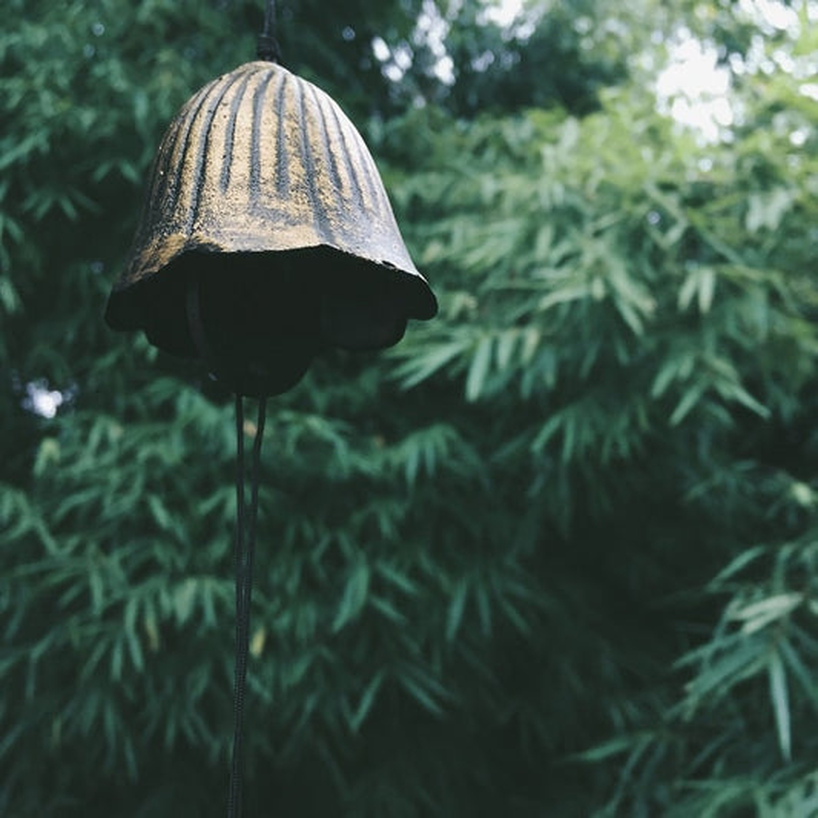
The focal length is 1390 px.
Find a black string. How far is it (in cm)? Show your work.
Pixel: (243, 591)
Edge pixels: (234, 815), (240, 395)
Size in the image = sqrt((240 - 234)^2 + (815 - 395)^2) = 420 px
Real size: about 9.5 cm
Distance from the camera = focal length * real size / size in the image = 1390 * 9.5 / 420 = 31.4 cm
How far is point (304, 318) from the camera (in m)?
0.37
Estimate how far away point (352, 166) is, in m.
0.33
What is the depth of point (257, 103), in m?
0.32
